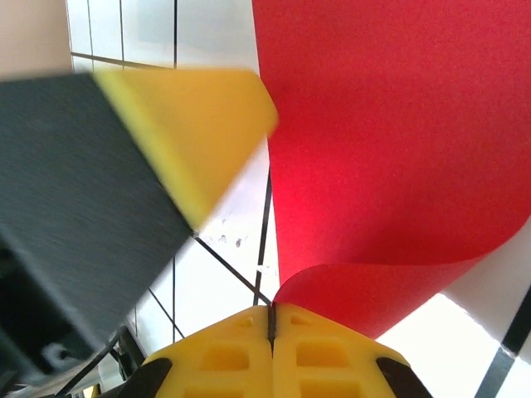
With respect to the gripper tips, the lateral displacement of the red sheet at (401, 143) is 4 cm to the right.
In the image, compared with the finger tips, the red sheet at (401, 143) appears higher.
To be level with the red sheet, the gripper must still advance 3 cm.
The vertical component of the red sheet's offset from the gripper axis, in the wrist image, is 4 cm up.
